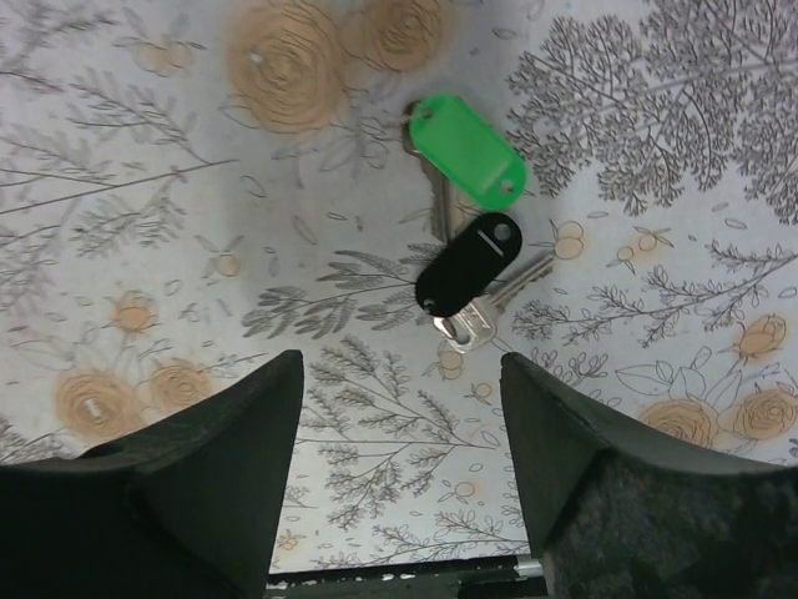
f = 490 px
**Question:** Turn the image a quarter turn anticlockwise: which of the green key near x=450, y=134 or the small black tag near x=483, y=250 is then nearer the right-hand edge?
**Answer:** the small black tag

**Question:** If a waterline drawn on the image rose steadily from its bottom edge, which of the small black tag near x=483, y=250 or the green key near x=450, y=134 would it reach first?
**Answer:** the small black tag

